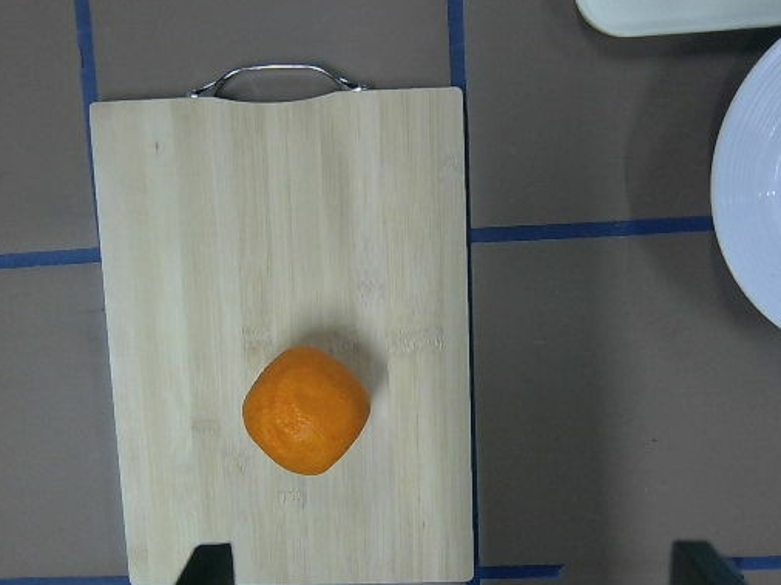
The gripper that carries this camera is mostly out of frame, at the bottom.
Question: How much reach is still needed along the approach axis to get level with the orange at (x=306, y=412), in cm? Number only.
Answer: 25.4

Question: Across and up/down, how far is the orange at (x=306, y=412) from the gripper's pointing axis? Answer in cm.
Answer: left: 6.1 and down: 3.2

